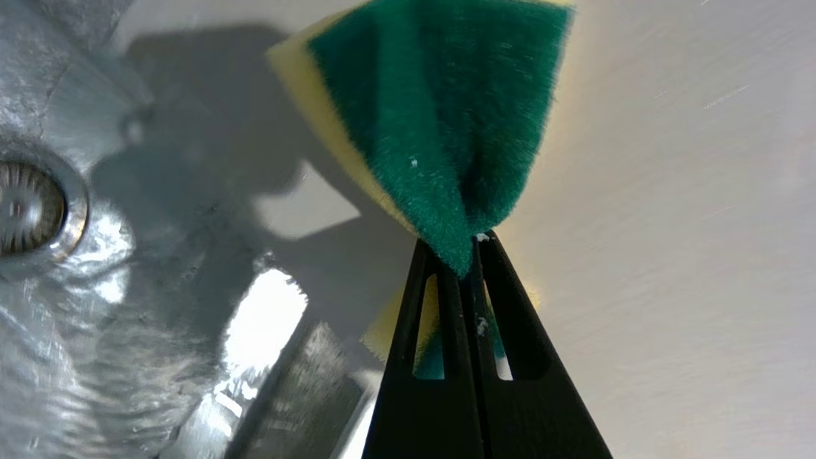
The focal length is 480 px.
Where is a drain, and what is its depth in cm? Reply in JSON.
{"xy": [7, 198], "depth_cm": 39.9}
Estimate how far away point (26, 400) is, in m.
0.40
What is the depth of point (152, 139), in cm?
43.6
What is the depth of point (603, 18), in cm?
35.3
